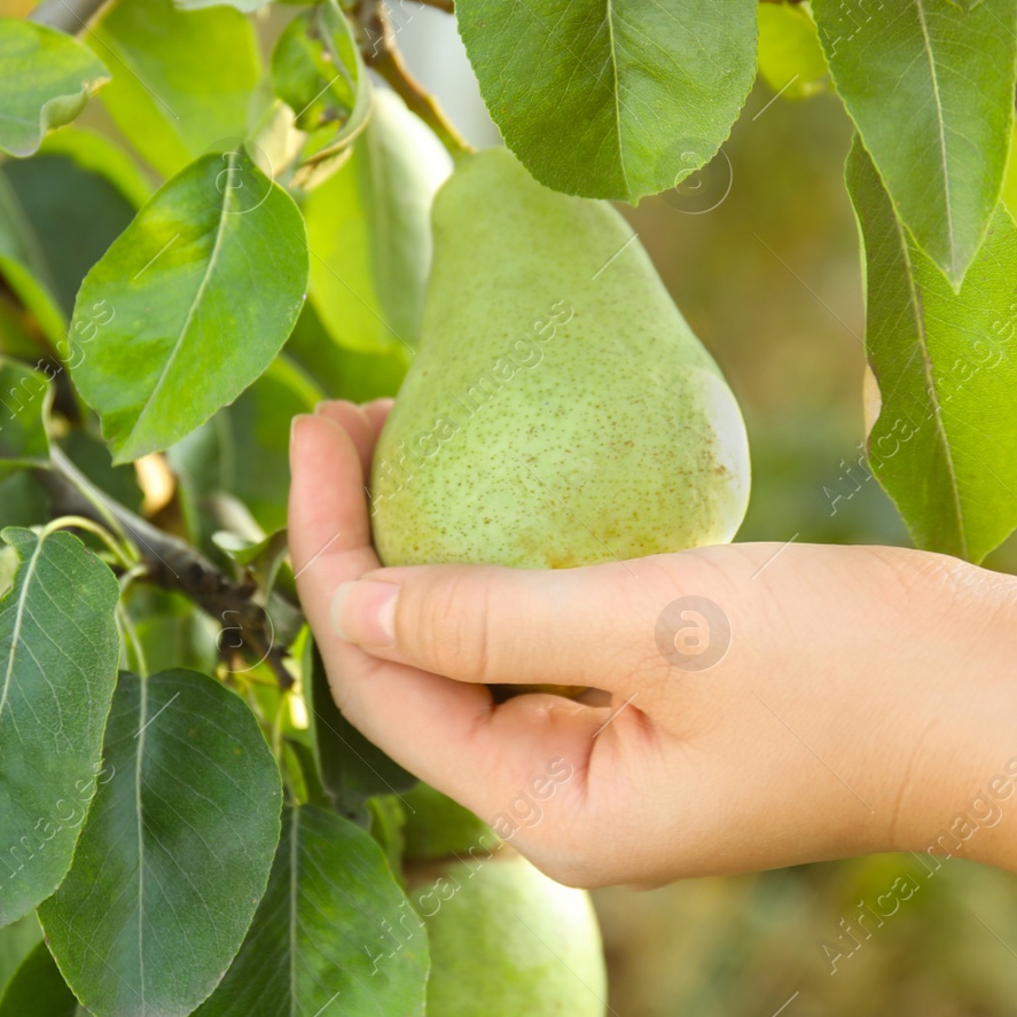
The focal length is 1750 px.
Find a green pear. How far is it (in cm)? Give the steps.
Location: (552, 392)
Edge pixels: (485, 154), (599, 561)
Apparent span = √((599 - 485)² + (561 - 154)²) = 423 px
Physical span ≈ 8.1 cm
Depth = focal length × physical span / apparent span = 1750 × 8.1 / 423 = 33.5 cm
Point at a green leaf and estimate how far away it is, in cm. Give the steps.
Location: (949, 377)
Edge pixels: (858, 142), (983, 557)
Apparent span = √((983 - 858)² + (557 - 142)²) = 433 px
Physical span ≈ 7.8 cm
Depth = focal length × physical span / apparent span = 1750 × 7.8 / 433 = 31.5 cm
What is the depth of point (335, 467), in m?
0.354
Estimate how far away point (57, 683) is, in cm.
29.9
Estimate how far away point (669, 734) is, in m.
0.325
